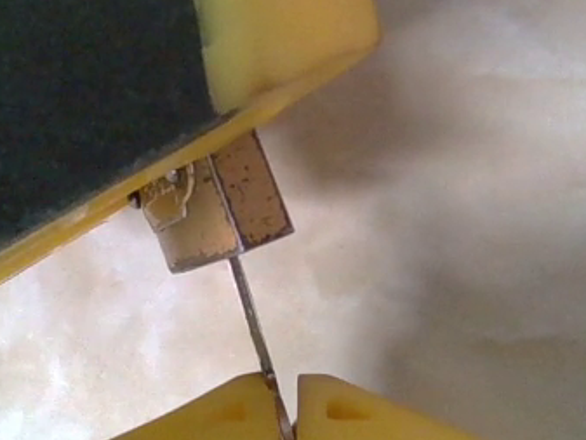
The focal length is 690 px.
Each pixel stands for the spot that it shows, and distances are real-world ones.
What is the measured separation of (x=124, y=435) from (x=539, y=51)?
77mm

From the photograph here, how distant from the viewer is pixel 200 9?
0.058 metres

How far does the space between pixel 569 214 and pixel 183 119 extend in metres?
0.060

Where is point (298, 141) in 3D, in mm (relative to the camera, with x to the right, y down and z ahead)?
(1, -15, 126)

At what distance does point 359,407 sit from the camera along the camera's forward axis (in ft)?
0.271

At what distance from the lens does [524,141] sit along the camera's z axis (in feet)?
0.325

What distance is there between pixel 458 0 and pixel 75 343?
0.362ft

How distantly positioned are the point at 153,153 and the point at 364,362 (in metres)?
0.065

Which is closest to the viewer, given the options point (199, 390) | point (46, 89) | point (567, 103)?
point (46, 89)

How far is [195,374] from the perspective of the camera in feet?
0.434

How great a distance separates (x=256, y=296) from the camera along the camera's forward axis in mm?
126

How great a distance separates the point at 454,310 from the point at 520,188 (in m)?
0.020

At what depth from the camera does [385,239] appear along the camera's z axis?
0.365ft

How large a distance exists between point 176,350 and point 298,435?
0.065 m

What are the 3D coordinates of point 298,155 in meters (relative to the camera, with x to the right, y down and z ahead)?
(0.001, -0.012, 0.125)

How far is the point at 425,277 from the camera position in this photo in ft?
0.347

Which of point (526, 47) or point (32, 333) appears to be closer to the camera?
point (526, 47)

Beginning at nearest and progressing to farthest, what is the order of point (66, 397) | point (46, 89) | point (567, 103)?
point (46, 89) → point (567, 103) → point (66, 397)

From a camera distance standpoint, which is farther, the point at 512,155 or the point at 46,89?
the point at 512,155

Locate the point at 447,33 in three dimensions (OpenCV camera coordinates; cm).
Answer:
(2.5, -3.0, 11.0)

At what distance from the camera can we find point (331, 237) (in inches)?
4.63

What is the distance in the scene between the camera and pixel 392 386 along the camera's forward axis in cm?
10.6

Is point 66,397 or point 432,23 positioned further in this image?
point 66,397
